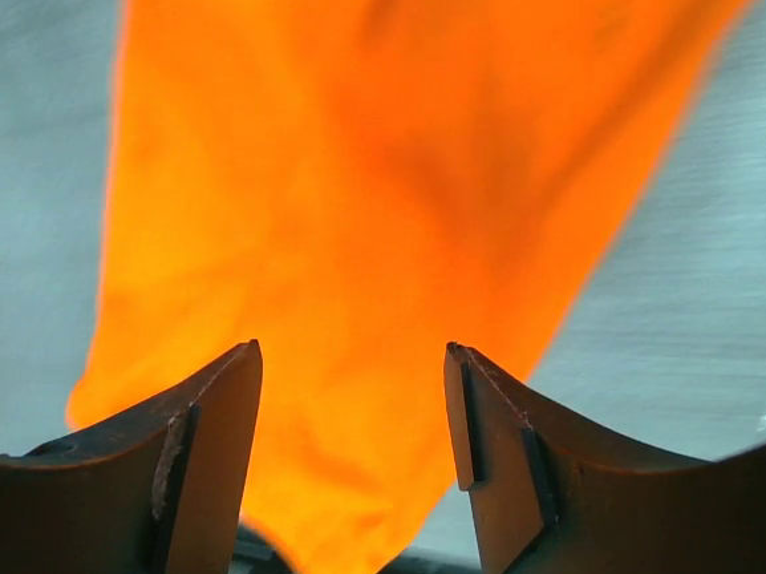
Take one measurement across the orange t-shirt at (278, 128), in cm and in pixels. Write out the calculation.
Physical span ≈ 20.6 cm
Edge pixels: (119, 31), (570, 305)
Span in pixels = √((570 - 119)² + (305 - 31)²) = 528 px
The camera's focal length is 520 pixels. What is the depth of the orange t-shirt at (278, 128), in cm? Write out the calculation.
Distance from the camera = focal length · physical span / span in pixels = 520 · 20.6 / 528 = 20.3 cm
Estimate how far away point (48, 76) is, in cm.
23.2
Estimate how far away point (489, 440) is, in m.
0.108
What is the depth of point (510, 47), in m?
0.156
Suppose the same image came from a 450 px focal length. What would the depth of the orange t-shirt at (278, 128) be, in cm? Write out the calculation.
Distance from the camera = focal length · physical span / span in pixels = 450 · 20.6 / 528 = 17.6 cm
